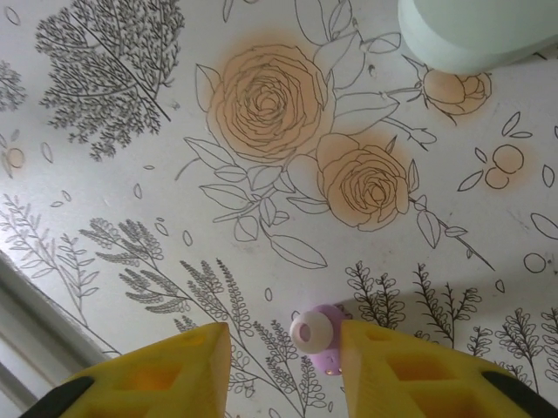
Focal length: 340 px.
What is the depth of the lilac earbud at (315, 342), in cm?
10.2
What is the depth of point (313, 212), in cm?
11.1
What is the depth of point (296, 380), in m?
0.12
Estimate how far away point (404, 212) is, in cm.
10.6
